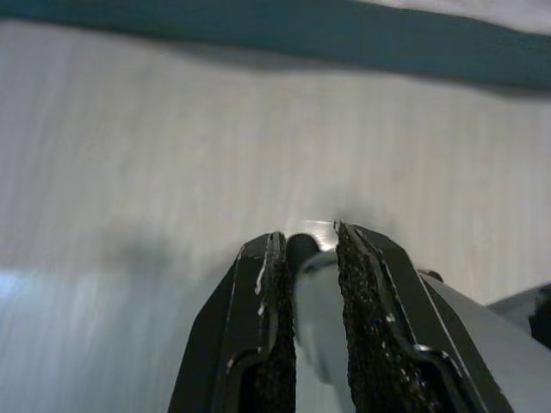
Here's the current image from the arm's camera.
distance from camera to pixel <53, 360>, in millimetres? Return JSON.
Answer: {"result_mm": 548}
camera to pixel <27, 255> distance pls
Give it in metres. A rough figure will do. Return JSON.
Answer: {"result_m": 0.57}
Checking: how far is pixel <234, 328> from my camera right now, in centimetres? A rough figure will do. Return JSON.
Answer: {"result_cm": 6}
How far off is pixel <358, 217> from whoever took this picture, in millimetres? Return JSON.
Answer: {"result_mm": 620}
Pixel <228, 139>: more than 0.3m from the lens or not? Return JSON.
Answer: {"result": true}
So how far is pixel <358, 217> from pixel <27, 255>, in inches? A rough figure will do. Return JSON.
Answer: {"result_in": 22}
